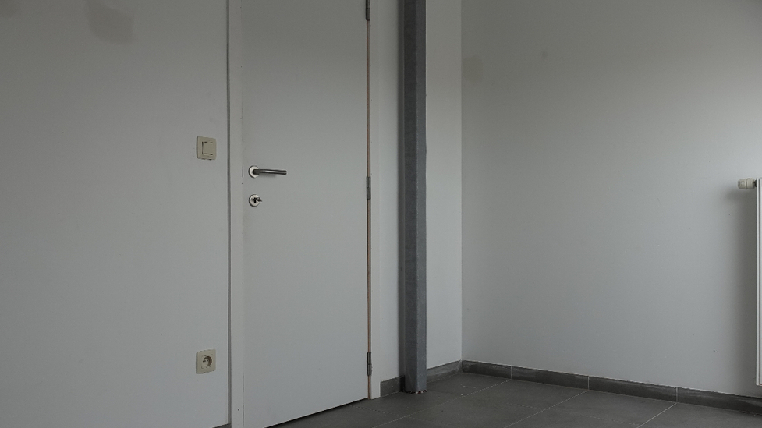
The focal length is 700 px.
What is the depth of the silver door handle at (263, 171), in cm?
286.6
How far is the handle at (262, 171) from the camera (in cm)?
286.6
